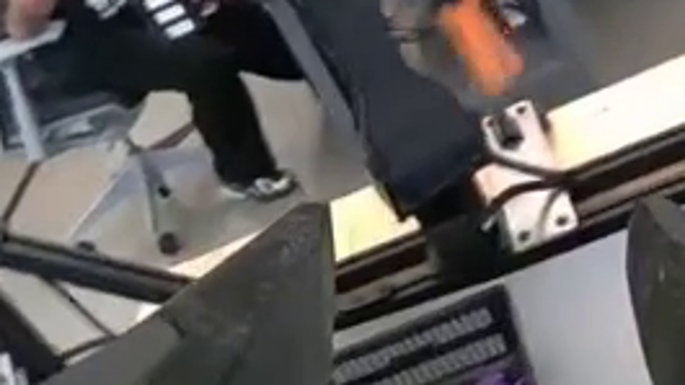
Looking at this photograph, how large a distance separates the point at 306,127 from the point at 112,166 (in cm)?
85.1

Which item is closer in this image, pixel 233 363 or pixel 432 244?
pixel 233 363

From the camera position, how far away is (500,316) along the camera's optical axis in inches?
22.09

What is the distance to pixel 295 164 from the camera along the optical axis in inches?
102.90

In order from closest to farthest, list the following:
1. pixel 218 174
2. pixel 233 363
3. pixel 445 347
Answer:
pixel 233 363, pixel 445 347, pixel 218 174

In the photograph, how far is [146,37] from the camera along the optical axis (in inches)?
85.20

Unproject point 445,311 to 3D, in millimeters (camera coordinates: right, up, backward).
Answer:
(69, -77, -562)

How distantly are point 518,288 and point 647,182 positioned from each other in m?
0.133

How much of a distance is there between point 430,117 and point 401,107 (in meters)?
0.021

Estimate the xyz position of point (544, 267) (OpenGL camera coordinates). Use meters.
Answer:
(0.146, -0.053, -0.608)

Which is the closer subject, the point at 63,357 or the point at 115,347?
the point at 115,347

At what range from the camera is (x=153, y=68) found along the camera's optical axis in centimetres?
224.6

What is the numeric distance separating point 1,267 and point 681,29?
83.58 inches

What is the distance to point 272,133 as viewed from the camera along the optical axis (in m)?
2.799

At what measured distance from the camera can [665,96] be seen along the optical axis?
691mm

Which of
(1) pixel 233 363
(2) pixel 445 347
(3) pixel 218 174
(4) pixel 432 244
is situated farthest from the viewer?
(3) pixel 218 174

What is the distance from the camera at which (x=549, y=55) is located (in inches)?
85.02

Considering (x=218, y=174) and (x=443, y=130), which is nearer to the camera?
(x=443, y=130)

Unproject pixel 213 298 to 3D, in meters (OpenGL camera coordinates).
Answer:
(-0.012, -0.009, -0.078)

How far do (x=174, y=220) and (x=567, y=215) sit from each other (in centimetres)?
226.2

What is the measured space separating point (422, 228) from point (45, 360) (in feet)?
1.034

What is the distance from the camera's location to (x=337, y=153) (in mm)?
2553

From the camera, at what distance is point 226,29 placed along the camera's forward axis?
215.2 centimetres
